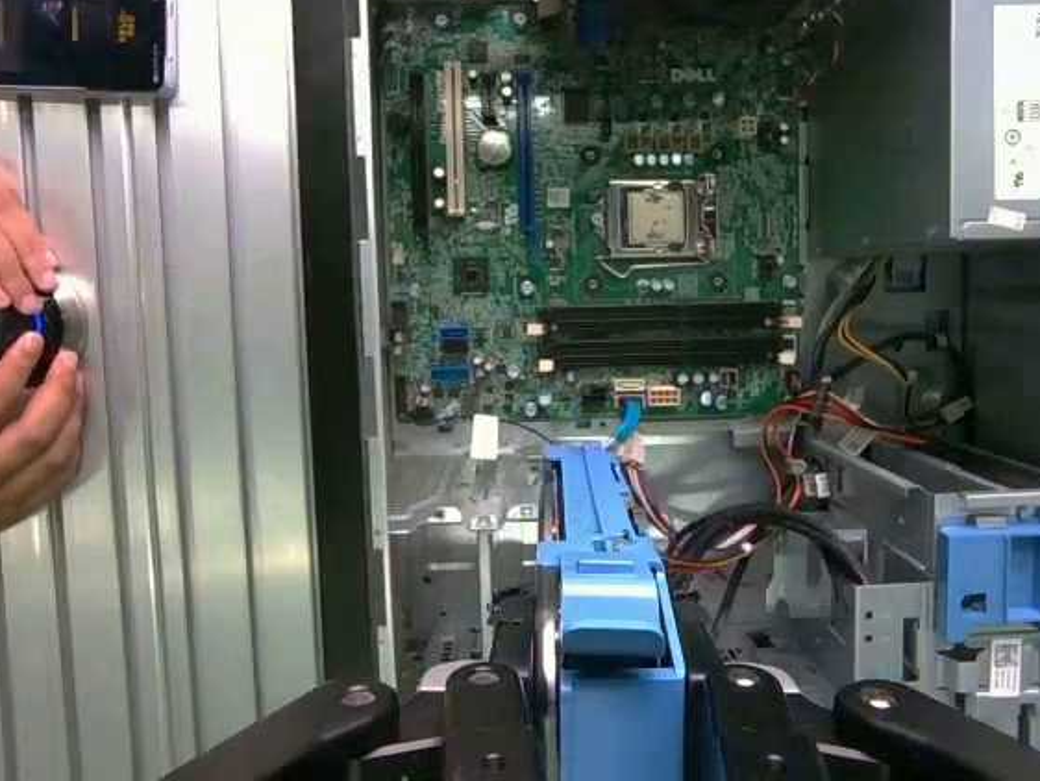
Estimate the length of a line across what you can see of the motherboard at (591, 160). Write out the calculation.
Real span ≈ 23.1 cm
Endpoints: (591, 12), (591, 419)
Apparent span = 419 - 12 = 407 px
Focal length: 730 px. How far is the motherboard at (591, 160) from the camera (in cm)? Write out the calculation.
Distance from the camera = focal length * real span / apparent span = 730 * 23.1 / 407 = 41.4 cm
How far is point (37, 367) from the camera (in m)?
0.415
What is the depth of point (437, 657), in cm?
41.7
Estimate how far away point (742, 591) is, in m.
0.459
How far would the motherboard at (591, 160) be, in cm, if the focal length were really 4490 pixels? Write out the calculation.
Distance from the camera = focal length * real span / apparent span = 4490 * 23.1 / 407 = 254.8 cm
